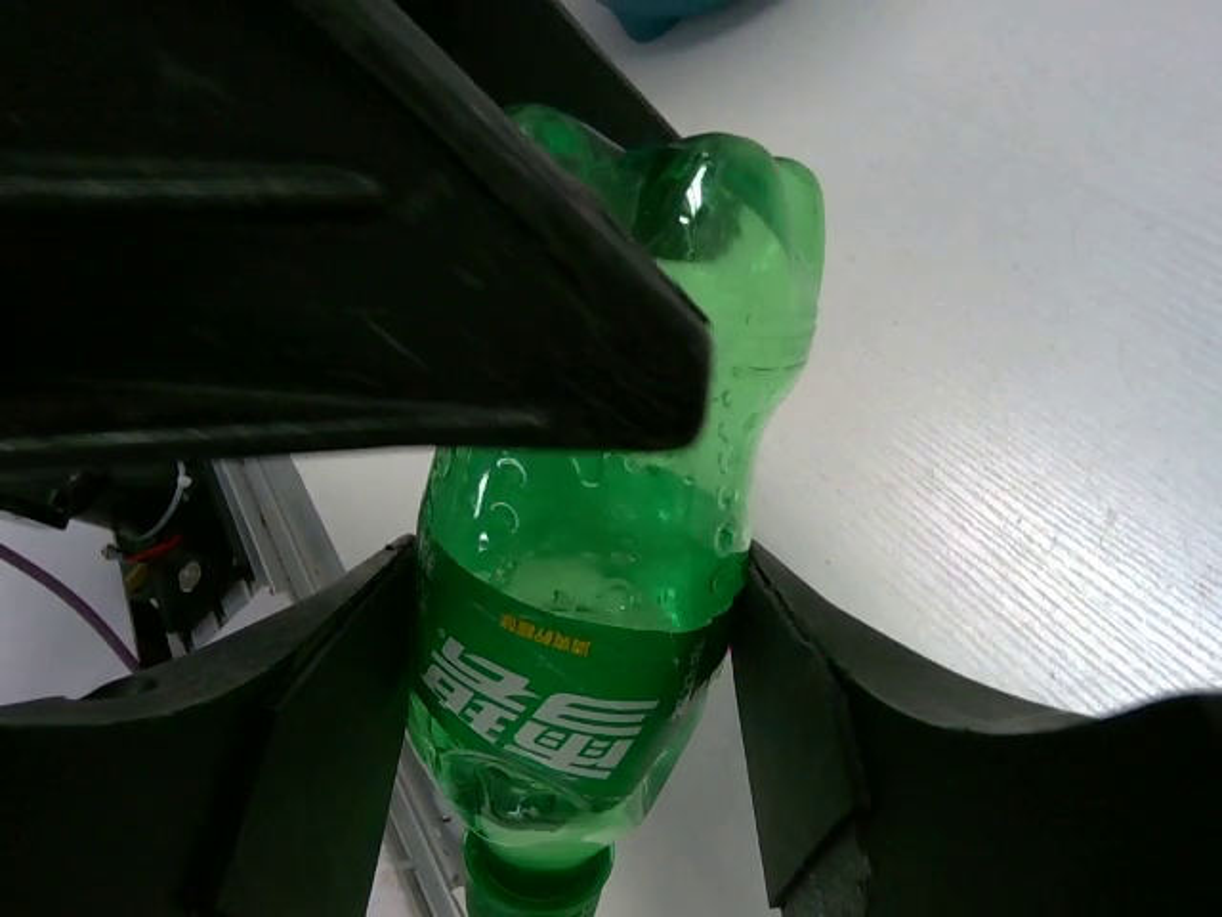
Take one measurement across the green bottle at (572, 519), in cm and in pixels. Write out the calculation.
Physical span ≈ 5.0 cm
Edge pixels: (429, 485), (744, 560)
Span in pixels = √((744 − 429)² + (560 − 485)²) = 324 px
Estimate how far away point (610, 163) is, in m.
0.103
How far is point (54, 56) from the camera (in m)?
0.061
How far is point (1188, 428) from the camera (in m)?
0.261
